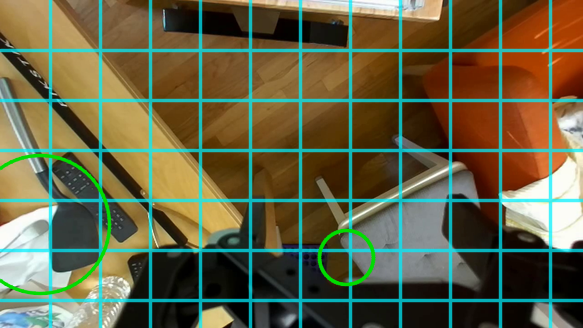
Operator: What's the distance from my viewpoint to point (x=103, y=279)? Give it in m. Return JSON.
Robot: {"answer_m": 0.656}
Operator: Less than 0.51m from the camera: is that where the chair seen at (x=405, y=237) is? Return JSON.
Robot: {"answer": false}
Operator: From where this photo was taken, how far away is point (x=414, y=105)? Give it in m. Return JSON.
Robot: {"answer_m": 1.388}
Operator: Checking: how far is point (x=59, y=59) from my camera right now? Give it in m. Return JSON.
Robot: {"answer_m": 0.541}
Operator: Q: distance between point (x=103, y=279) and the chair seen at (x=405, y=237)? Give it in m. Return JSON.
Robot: {"answer_m": 0.782}
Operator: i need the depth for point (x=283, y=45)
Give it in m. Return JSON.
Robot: {"answer_m": 1.285}
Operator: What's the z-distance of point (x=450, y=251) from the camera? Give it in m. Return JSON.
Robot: {"answer_m": 1.018}
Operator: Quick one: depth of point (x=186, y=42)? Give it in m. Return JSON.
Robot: {"answer_m": 1.260}
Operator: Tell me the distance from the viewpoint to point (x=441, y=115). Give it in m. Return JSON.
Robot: {"answer_m": 1.073}
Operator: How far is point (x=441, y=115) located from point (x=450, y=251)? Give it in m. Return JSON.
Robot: {"answer_m": 0.424}
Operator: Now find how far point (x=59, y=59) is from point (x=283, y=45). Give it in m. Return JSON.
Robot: {"answer_m": 0.869}
